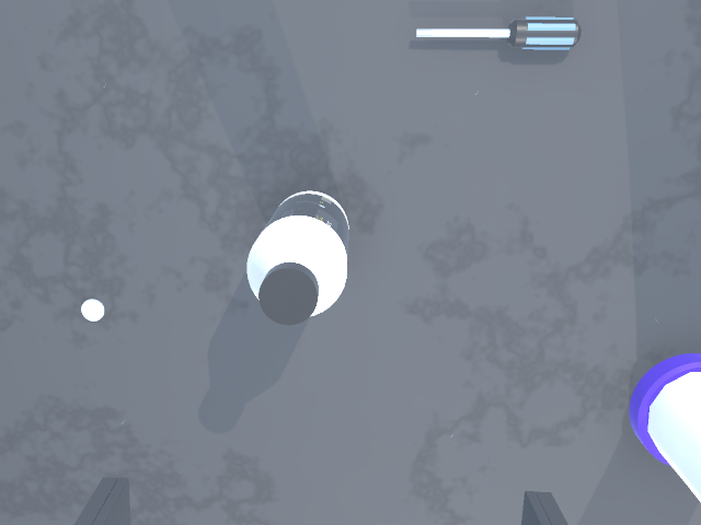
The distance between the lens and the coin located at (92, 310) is 535mm.
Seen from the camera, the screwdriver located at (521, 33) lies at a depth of 468mm.
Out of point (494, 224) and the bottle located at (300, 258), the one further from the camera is point (494, 224).
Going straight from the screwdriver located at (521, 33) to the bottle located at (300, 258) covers 230mm.
